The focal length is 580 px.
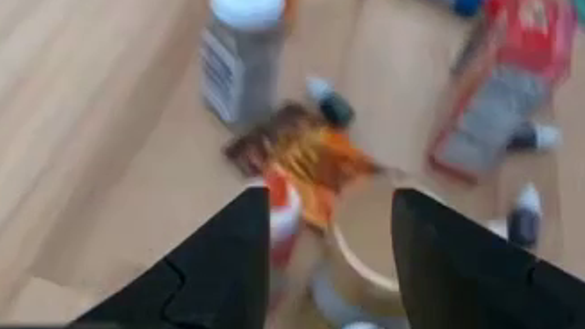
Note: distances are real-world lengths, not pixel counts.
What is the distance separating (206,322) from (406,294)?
0.047 meters

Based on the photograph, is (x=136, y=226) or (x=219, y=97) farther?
(x=219, y=97)

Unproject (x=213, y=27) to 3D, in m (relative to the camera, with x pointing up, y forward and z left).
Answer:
(0.086, 0.356, 0.049)

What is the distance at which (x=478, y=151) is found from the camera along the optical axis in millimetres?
396

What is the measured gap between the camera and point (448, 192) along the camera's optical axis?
418 millimetres

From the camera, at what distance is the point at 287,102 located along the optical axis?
1.461 feet

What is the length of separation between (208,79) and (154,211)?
10.0 centimetres

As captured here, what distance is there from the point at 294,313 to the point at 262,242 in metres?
0.270

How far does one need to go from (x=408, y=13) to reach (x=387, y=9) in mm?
21

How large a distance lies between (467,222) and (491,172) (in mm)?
364

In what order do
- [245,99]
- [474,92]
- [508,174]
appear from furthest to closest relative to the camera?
1. [508,174]
2. [245,99]
3. [474,92]

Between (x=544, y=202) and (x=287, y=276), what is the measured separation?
0.199 m

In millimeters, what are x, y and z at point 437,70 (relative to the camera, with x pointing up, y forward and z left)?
(81, 492, -123)

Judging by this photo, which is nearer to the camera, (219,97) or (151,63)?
(219,97)

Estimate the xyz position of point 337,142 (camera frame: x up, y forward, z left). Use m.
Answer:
(0.017, 0.420, -0.032)

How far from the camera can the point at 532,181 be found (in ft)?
1.426

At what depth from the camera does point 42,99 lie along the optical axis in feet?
1.358

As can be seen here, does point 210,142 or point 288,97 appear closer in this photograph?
point 210,142

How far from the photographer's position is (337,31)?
1.653 feet

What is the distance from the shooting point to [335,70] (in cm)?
47.4

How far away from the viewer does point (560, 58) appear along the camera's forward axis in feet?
1.094

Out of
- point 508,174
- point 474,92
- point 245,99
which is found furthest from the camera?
point 508,174

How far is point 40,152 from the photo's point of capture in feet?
1.275
